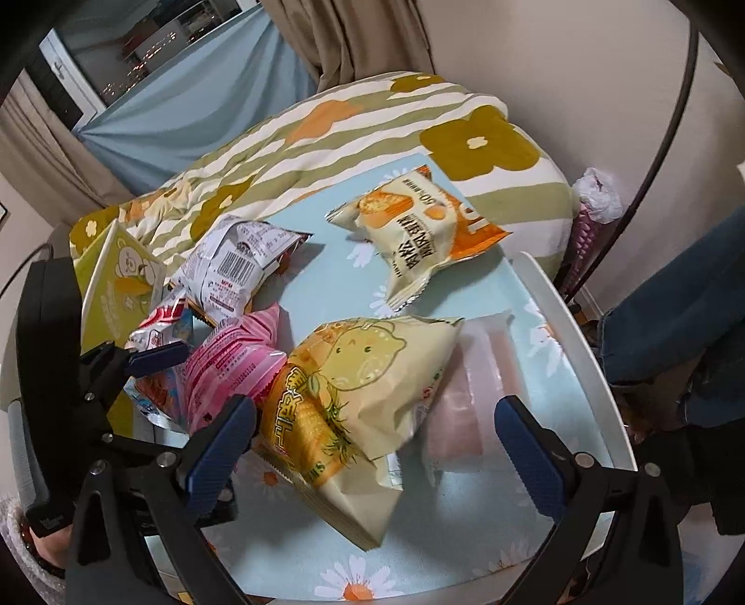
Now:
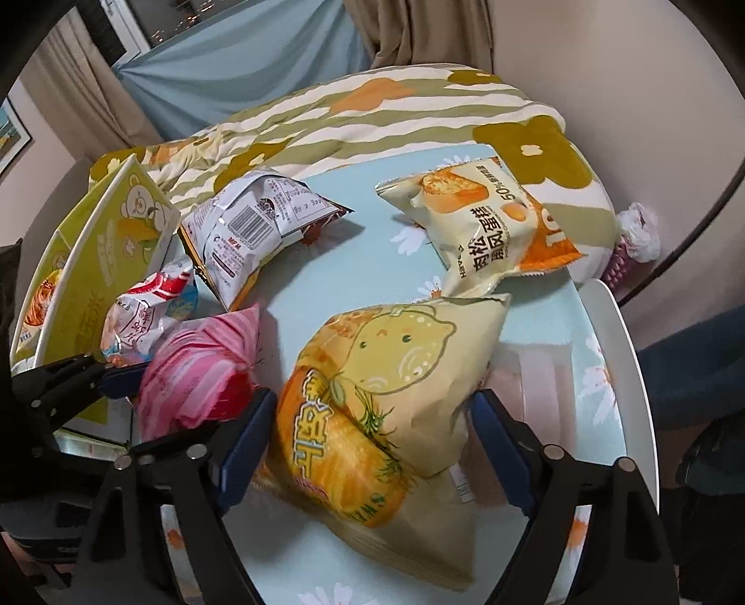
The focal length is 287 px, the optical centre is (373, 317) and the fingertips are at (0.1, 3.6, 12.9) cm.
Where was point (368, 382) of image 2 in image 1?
[336, 380]
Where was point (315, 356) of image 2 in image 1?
[301, 356]
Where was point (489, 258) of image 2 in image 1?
[419, 256]
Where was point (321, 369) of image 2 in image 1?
[303, 367]
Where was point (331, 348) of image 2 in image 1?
[315, 350]
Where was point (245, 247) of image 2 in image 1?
[236, 285]
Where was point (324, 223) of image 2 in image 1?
[293, 250]
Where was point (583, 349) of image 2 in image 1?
[523, 314]
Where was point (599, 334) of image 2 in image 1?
[536, 298]
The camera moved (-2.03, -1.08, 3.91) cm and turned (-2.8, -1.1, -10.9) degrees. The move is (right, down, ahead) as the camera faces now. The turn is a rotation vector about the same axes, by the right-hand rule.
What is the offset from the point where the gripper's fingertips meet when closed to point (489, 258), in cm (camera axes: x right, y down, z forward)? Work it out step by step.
In image 1: (419, 256)
Lens distortion: too large to triangulate
Depth ≈ 14.1 cm
Right of the camera ≈ 6.2 cm
Down from the camera ≈ -3.2 cm
Offset = (right, down, depth) - fingertips = (6.2, -3.2, 14.1) - (0.1, 3.6, 12.9) = (6.1, -6.8, 1.2) cm
Is that point where the fingertips would close? no
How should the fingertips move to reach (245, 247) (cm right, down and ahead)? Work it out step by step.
In image 1: (236, 285)
Lens distortion: small
Corrected for the turn = (236, 285) rotated by (2.8, 1.1, 10.9) degrees = (251, 246)
Shift in x = 251 - 245 = 6 px, too small to triangulate
Depth ≈ 18.0 cm
Right of the camera ≈ -8.9 cm
Down from the camera ≈ -4.8 cm
Offset = (right, down, depth) - fingertips = (-8.9, -4.8, 18.0) - (0.1, 3.6, 12.9) = (-9.0, -8.4, 5.1) cm
Is that point where the fingertips would close? no
